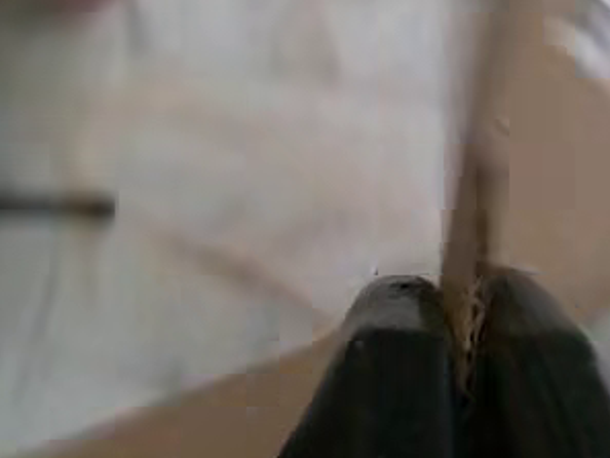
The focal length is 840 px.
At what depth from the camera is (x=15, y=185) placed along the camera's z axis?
0.936 metres

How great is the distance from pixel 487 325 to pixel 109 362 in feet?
2.633

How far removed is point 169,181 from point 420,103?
26.9cm

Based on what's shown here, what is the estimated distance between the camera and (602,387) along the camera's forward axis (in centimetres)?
6.7

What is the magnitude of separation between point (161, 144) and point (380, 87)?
9.40 inches

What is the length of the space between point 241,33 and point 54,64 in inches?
8.96

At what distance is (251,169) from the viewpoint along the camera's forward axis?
0.831 metres

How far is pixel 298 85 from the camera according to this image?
32.64 inches

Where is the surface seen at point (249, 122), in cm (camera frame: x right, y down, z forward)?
(-5.5, -10.6, 84.3)

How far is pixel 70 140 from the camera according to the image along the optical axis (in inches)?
36.21

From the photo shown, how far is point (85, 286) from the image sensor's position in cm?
87.4

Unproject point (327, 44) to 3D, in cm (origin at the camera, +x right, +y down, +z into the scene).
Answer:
(2.2, -18.1, 82.6)

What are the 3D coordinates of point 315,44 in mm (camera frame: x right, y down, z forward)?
(10, -182, 831)

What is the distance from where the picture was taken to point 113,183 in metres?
0.888

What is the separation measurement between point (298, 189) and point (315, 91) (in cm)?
10.0

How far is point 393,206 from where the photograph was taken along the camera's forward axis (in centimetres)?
76.1

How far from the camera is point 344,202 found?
78.4cm
